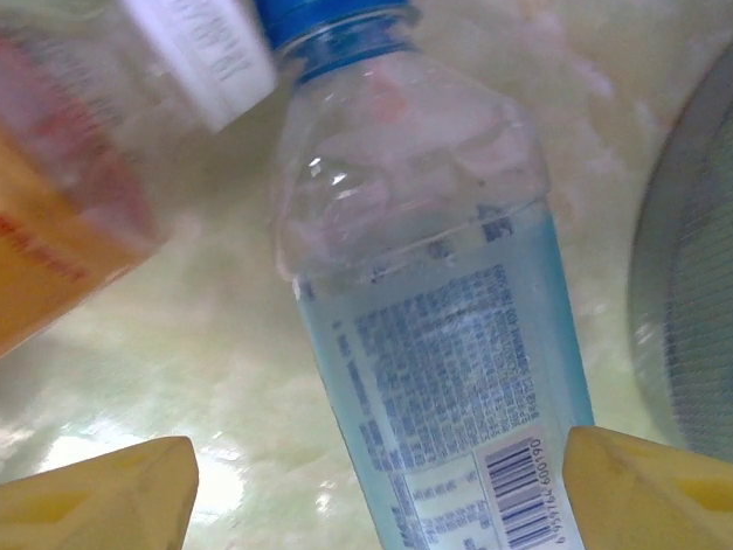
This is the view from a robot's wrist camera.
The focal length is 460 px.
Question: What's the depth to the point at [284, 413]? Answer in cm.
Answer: The point at [284, 413] sits about 13.9 centimetres away.

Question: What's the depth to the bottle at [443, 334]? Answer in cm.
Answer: The bottle at [443, 334] sits about 8.3 centimetres away.

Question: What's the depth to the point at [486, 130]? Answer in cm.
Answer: The point at [486, 130] sits about 8.0 centimetres away.

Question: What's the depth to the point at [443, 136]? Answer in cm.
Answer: The point at [443, 136] sits about 7.9 centimetres away.

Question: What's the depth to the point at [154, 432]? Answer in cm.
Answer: The point at [154, 432] sits about 13.2 centimetres away.

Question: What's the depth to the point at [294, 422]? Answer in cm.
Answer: The point at [294, 422] sits about 14.0 centimetres away.

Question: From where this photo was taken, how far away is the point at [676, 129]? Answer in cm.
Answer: 14.6 centimetres, roughly.

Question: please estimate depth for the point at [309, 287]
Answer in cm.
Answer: 8.6 centimetres or so.

